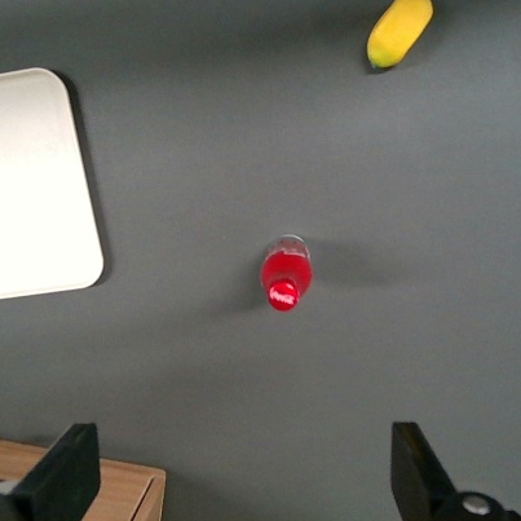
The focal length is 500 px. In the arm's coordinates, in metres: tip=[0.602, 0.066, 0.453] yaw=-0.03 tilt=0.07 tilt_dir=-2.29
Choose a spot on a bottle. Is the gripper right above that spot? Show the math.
Bottle: at (286, 266)
Spot straight below the gripper: (279, 244)
Error right in the image ≈ 0.007 m
Error up in the image ≈ -0.013 m
Image right, in the arm's axes = (cos(yaw), sin(yaw)) = (cos(-0.03), sin(-0.03)) = (1.000, -0.030)
Image up, in the arm's axes = (-sin(yaw), cos(yaw)) = (0.030, 1.000)
Move = error right × image right + error up × image up = 0.007 × (1.000, -0.030) + (-0.013) × (0.030, 1.000) = (0.007, -0.013) m
New position = tip + move = (0.602, 0.066) + (0.007, -0.013) = (0.609, 0.053) m
Distance to move = √(0.007² + (-0.013)²) = 0.015 m
Lined up (within 0.02 m)? 0.015 < 0.02, so yes
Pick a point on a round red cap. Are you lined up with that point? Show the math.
Round red cap: at (283, 295)
Spot straight below the gripper: (279, 244)
Error right in the image ≈ 0.006 m
Error up in the image ≈ -0.027 m
Image right, in the arm's axes = (cos(yaw), sin(yaw)) = (cos(-0.03), sin(-0.03)) = (1.000, -0.030)
Image up, in the arm's axes = (-sin(yaw), cos(yaw)) = (0.030, 1.000)
Move = error right × image right + error up × image up = 0.006 × (1.000, -0.030) + (-0.027) × (0.030, 1.000) = (0.005, -0.027) m
New position = tip + move = (0.602, 0.066) + (0.005, -0.027) = (0.607, 0.039) m
Distance to move = √(0.005² + (-0.027)²) = 0.027 m
Lined up (within 0.02 m)? 0.027 ≥ 0.02, so no
